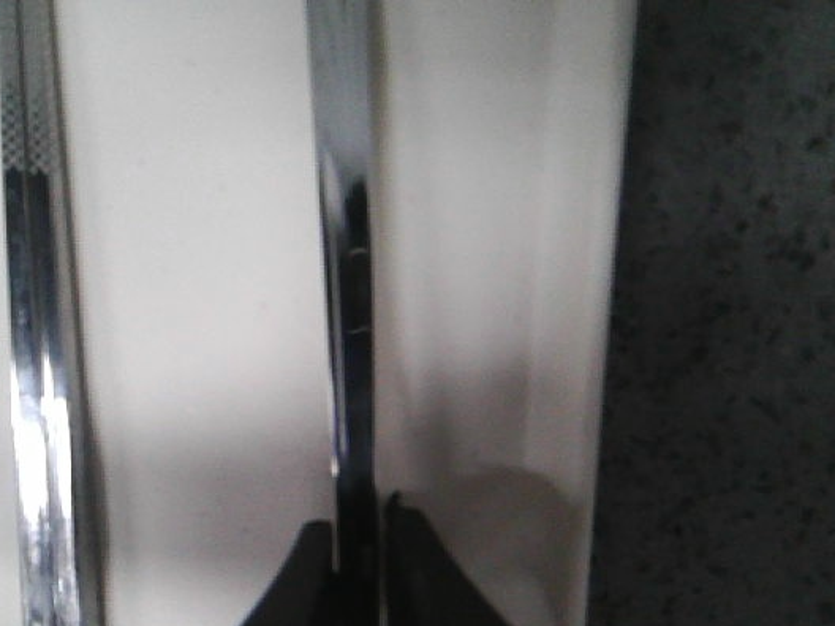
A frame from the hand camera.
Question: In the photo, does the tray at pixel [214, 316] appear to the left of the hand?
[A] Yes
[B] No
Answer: [A]

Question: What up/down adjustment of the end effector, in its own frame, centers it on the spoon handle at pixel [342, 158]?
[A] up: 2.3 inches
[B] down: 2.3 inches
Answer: [A]

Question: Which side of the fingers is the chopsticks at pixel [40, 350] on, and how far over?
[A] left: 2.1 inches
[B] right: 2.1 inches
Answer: [A]

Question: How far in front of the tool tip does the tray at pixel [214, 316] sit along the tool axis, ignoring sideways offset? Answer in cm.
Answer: 2.2 centimetres

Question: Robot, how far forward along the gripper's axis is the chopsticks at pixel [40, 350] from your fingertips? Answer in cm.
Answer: 2.3 centimetres

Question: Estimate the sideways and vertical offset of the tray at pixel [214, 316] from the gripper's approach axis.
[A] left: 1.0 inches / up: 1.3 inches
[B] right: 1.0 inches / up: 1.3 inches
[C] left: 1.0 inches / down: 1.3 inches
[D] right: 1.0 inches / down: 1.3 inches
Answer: [A]

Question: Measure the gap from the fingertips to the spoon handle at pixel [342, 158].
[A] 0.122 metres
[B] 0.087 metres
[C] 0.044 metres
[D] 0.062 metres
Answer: [D]

